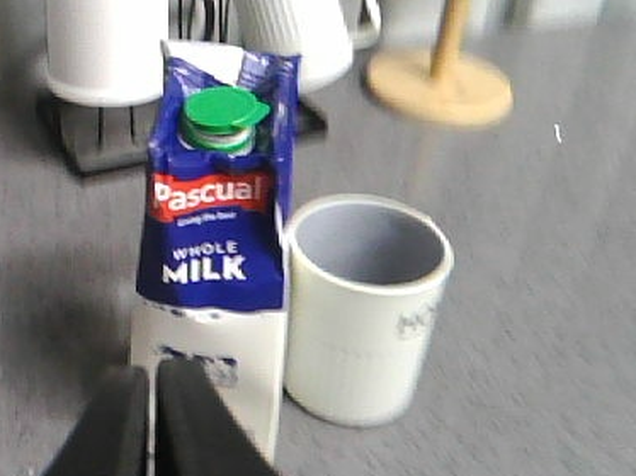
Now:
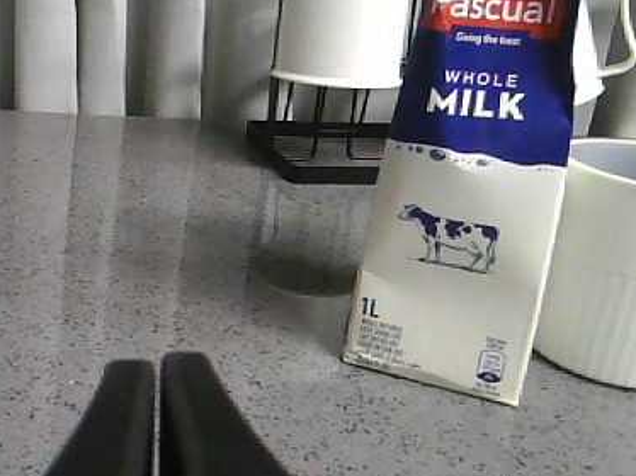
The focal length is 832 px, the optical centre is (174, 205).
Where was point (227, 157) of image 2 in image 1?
[17, 153]
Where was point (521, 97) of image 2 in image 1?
[241, 260]
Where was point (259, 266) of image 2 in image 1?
[52, 326]
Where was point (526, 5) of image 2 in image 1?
[236, 186]
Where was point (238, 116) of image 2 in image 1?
[26, 79]
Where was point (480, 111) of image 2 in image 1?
[208, 274]
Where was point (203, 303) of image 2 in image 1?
[1, 397]
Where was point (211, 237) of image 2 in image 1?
[6, 289]
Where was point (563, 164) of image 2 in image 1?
[281, 312]
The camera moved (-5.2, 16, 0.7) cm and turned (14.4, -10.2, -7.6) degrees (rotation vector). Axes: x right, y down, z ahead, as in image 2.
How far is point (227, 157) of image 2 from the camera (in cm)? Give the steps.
Same point in image 1: (17, 153)
Lens distortion: small
Without the rotation = (17, 153) rotated by (-14.4, 10.2, 7.6) degrees = (160, 353)
Shift in y = 353 − 157 = 196 px
Pixels from centre = 353 − 205 = 148 px
Depth = (focal length × move down − pixels from centre × move ahead) / shift = (832 × 16 − 148 × 0.7) / 196 = (13312 − 103.6) / 196 = 13208.4 / 196 = 67.4 cm
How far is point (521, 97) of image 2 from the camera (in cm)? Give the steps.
Same point in image 1: (241, 260)
Lens distortion: small
Without the rotation = (241, 260) rotated by (-14.4, 10.2, 7.6) degrees = (379, 503)
Shift in y = 503 − 97 = 406 px
Pixels from centre = 503 − 205 = 298 px
Depth = (focal length × move down − pixels from centre × move ahead) / shift = (832 × 16 − 298 × 0.7) / 406 = (13312 − 208.6) / 406 = 13103.4 / 406 = 32.3 cm
